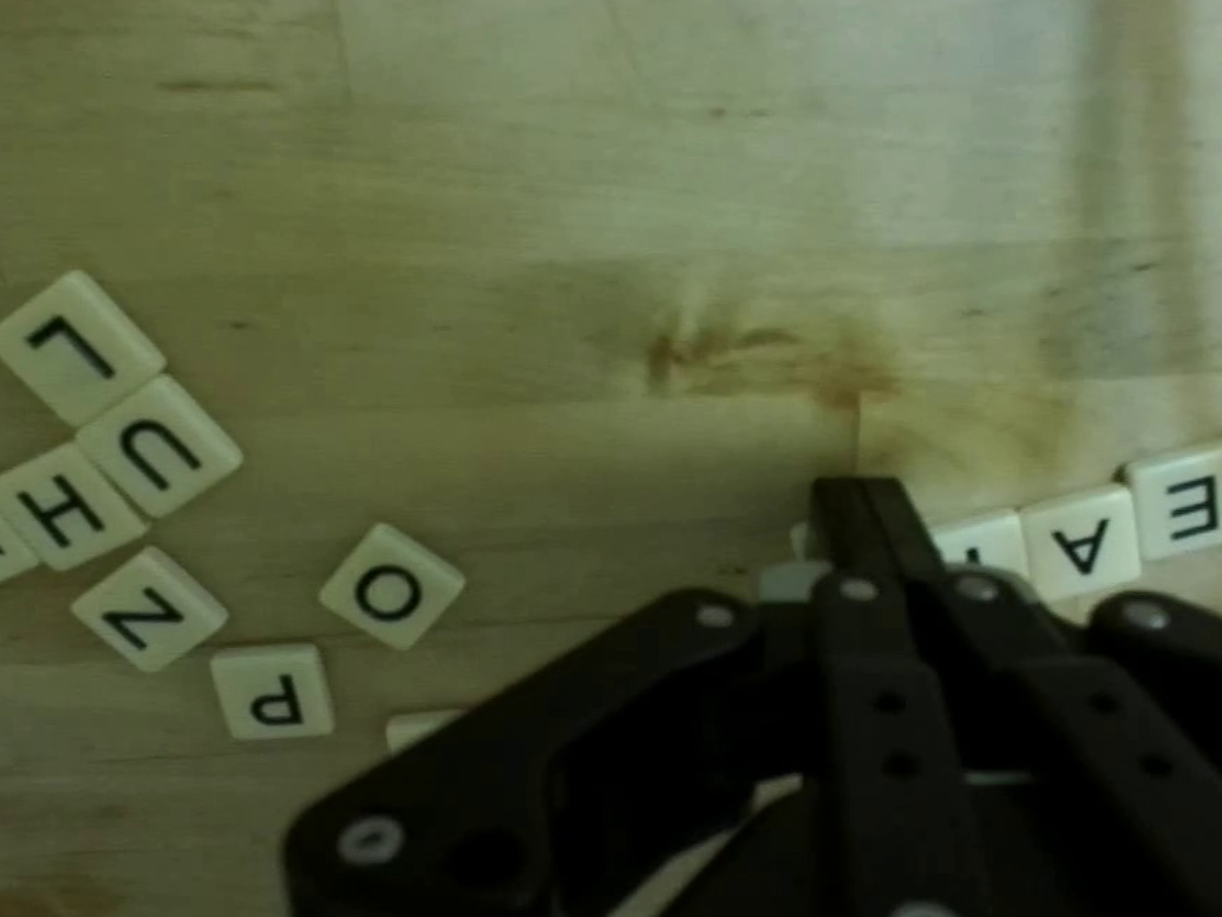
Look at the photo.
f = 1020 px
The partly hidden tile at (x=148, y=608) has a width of 1.8 centimeters.
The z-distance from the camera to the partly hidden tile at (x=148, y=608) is 17.3 centimeters.
